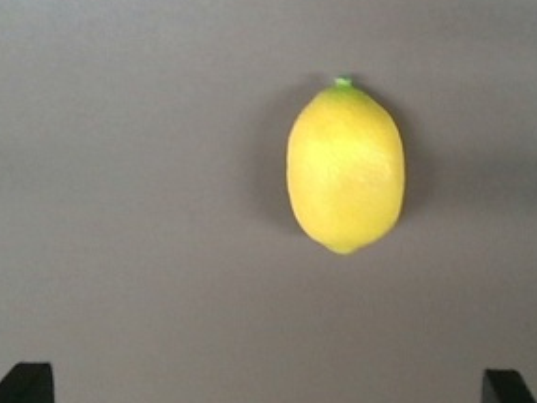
1. Give the depth of the lemon seen at (347, 167) relative to the camera.
(A) 880 mm
(B) 565 mm
(C) 363 mm
C
2. What does the lemon seen at (347, 167) measure across?
(A) 74 mm
(B) 46 mm
(C) 29 mm
A
